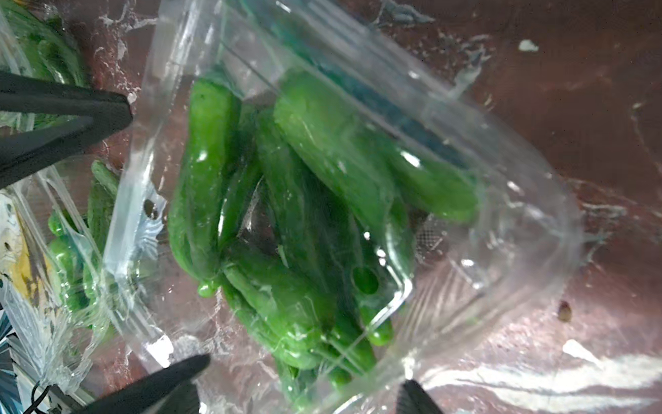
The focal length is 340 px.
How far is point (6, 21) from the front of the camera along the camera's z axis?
0.203 meters

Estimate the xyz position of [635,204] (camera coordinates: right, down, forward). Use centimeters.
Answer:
(9.3, -0.1, 11.7)

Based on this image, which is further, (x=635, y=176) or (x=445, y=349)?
(x=445, y=349)

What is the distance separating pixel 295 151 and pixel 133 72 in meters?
0.180

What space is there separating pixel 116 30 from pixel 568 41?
26.6 cm

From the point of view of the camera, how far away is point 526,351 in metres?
0.141

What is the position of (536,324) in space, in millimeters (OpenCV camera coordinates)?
(76, 41, 138)

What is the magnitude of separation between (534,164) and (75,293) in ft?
0.861

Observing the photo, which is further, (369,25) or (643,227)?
(369,25)

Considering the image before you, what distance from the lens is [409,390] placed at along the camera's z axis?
0.300 ft

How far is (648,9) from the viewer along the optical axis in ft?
0.347

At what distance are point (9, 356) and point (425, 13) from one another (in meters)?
0.852

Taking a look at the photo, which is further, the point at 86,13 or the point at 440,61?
the point at 86,13

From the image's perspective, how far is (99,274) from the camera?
210 millimetres

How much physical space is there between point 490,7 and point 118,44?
240 mm

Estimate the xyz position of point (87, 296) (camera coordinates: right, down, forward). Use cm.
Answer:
(-16.5, 5.6, 21.5)

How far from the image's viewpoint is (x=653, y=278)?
0.389 feet

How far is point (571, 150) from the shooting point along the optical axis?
121 mm

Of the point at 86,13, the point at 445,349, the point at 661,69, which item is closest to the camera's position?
the point at 661,69

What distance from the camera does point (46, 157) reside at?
131 millimetres

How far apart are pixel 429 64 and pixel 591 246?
0.266ft

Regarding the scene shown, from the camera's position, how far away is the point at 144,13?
0.211 meters

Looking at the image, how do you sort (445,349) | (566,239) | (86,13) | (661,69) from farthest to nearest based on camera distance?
1. (86,13)
2. (445,349)
3. (566,239)
4. (661,69)
